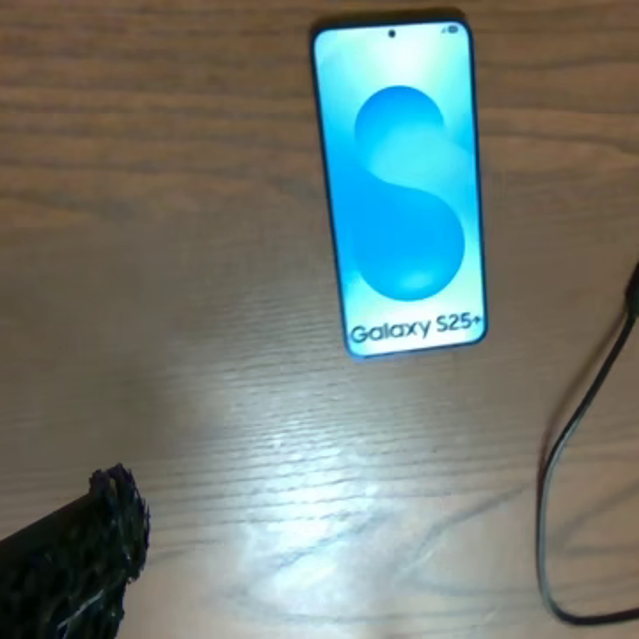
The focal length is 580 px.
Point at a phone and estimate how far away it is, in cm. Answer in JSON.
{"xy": [391, 63], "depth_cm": 26.0}
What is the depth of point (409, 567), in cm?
34.4
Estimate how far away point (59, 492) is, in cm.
29.7
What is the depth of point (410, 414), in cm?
31.8
